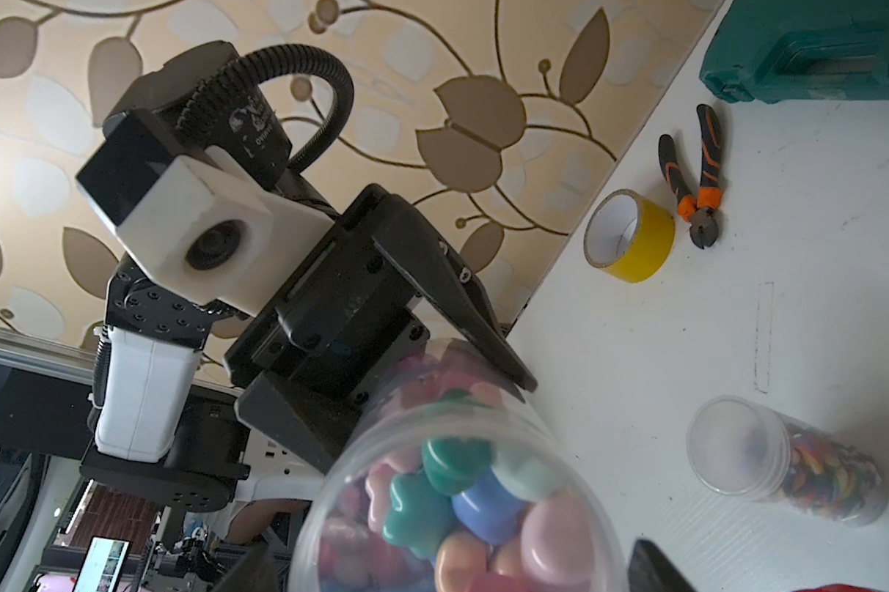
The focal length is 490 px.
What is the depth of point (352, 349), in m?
0.214
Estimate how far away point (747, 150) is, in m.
0.482
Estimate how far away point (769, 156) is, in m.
0.459
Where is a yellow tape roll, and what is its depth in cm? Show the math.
Location: (628, 235)
Endpoints: (592, 215), (664, 259)
Span in the image = sqrt((664 - 592)**2 + (259 - 215)**2) = 84 px
Real span ~ 10.1 cm
Depth = focal length * real span / span in the image = 490 * 10.1 / 84 = 58.9 cm
